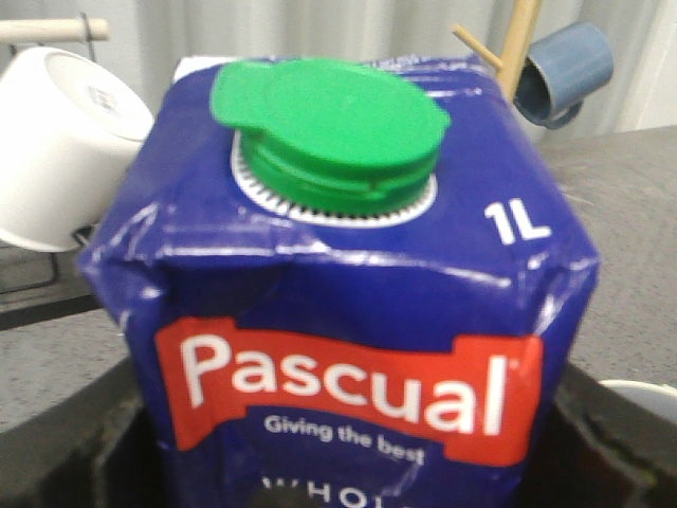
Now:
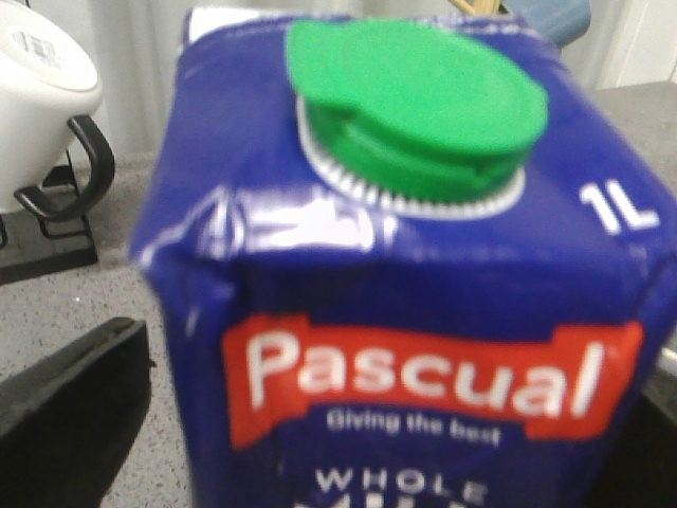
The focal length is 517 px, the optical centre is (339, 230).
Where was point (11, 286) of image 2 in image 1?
[59, 320]
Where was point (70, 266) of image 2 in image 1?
hidden
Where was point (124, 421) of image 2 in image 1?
on the gripper
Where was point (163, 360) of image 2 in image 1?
hidden
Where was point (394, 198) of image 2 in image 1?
moved
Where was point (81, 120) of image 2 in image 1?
hidden
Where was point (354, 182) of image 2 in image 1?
moved
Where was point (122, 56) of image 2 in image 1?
hidden
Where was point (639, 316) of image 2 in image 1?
moved
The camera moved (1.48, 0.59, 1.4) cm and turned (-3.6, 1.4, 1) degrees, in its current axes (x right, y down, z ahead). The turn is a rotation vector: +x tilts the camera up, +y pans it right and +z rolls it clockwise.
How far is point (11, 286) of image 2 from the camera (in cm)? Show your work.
In image 1: (59, 320)
Lens distortion: small
Corrected for the turn = (59, 320) rotated by (3.6, -1.4, -1) degrees = (46, 293)
Parallax in x = 46 − 11 = 35 px
Pixels from centre = 46 − 339 = -293 px
Depth = (focal length × move right − pixels from centre × move ahead) ÷ parallax = (517 × 1.48 − (-293) × 1.4) ÷ 35 = (765.16 − (-410.2)) ÷ 35 = 1175.36 ÷ 35 = 33.6 cm
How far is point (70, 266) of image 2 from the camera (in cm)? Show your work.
In image 1: hidden, so can't triangulate
Depth ≈ 34.5 cm
